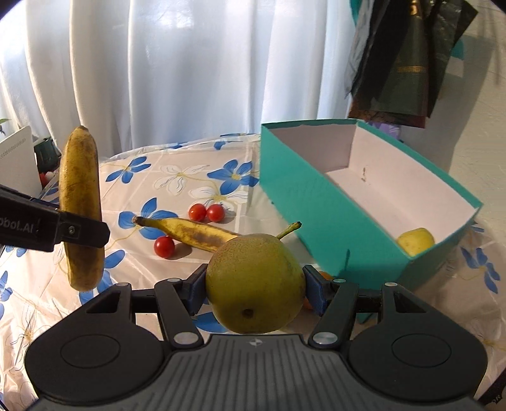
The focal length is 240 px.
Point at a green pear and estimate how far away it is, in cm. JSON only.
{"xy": [256, 281], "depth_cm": 10.3}
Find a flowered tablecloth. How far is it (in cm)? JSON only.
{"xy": [177, 176], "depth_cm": 43.4}
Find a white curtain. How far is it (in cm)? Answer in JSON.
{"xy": [189, 63], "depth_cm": 46.7}
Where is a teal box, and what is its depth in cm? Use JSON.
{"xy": [319, 202], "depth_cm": 24.4}
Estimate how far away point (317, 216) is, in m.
0.256
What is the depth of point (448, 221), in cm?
26.4
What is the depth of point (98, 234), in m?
0.125
